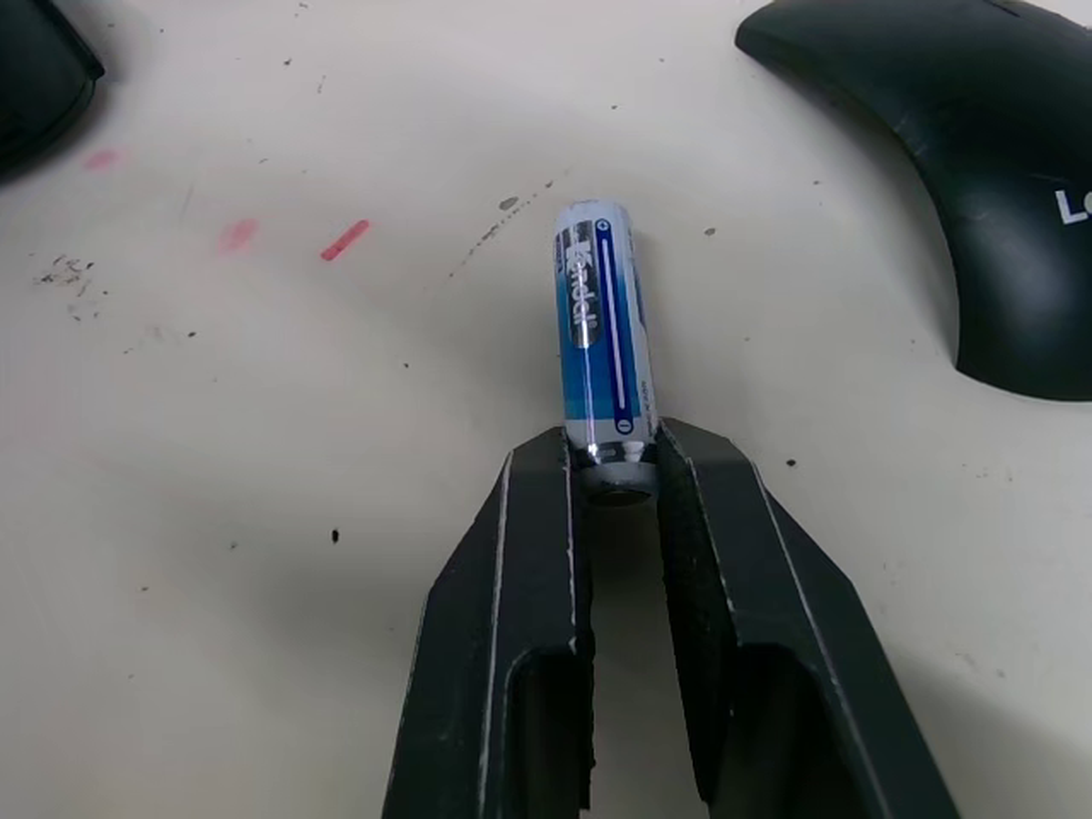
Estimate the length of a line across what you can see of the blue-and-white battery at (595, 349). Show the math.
Actual size ≈ 1.3 cm
Endpoints: (562, 352), (647, 346)
Apparent size = √((647 - 562)² + (352 - 346)²) = 85 px
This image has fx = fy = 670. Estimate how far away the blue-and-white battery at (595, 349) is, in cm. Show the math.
Depth = focal length · actual size / apparent size = 670 · 1.3 / 85 = 10.2 cm
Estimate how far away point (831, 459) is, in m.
0.10
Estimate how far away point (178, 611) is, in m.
0.09
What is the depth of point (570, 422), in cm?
9.6
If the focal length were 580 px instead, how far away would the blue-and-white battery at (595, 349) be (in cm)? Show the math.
Depth = focal length · actual size / apparent size = 580 · 1.3 / 85 = 8.9 cm
